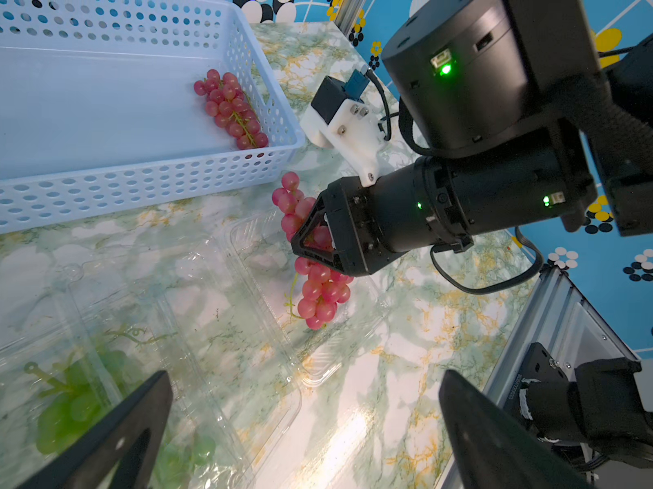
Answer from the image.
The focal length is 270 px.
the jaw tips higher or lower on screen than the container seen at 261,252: Lower
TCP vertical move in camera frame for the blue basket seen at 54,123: Up
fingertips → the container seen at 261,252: 10.0 in
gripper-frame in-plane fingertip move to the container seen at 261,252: Left: 1.9 in and down: 3.5 in
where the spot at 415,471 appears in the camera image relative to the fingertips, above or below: Below
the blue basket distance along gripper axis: 10.6 in
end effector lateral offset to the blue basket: Left: 11.1 in
